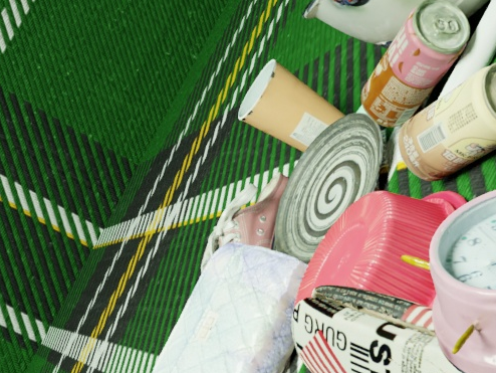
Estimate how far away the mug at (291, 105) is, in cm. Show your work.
Endpoints: (252, 83), (318, 135)
Physical size: about 9.7 cm
Size in the image = sqrt((318 - 252)^2 + (135 - 83)^2) = 84 px
Focal length: about 920 px
Depth = focal length * physical size / size in the image = 920 * 9.7 / 84 = 106.2 cm
